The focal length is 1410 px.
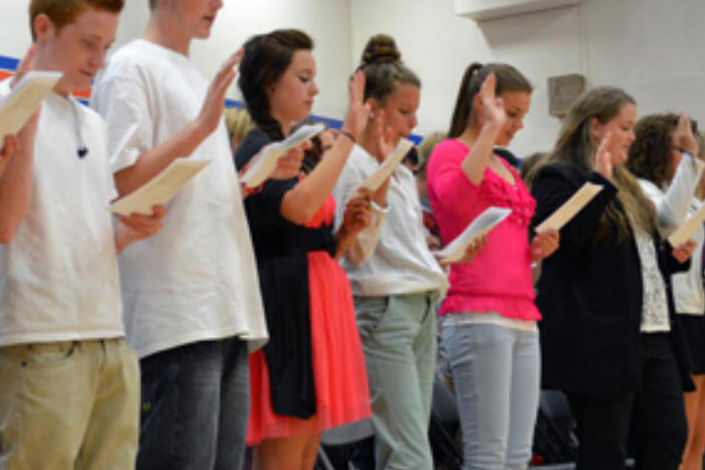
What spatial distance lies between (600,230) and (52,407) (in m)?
2.31

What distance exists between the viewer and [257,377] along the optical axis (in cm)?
315

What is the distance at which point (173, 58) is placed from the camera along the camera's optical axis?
9.72ft

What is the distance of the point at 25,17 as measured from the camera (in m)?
8.32

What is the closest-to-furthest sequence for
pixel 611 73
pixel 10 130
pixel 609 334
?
1. pixel 10 130
2. pixel 609 334
3. pixel 611 73

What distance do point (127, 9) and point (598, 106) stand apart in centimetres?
513

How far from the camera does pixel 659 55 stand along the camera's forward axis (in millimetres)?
10653

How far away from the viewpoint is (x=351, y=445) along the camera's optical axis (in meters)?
4.93

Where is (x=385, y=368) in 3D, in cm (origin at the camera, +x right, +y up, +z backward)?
(8, -33, -348)

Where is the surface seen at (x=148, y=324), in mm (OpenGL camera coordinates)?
(-398, -175, -2732)

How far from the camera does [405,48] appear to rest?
11552 mm

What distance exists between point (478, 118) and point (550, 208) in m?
0.46

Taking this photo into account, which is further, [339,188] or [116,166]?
[339,188]

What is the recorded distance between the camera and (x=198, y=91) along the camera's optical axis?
2973 millimetres

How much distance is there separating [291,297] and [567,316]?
1.40m

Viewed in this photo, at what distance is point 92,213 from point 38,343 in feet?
0.90

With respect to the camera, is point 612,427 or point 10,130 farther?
point 612,427

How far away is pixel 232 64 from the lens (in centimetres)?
264

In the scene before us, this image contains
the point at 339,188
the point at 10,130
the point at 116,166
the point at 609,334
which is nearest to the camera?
the point at 10,130

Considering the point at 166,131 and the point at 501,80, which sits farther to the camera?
the point at 501,80

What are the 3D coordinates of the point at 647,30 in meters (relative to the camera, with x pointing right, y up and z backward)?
(2.20, 1.53, -10.71)

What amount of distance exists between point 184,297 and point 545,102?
8.45 meters

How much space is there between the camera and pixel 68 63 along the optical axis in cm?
267
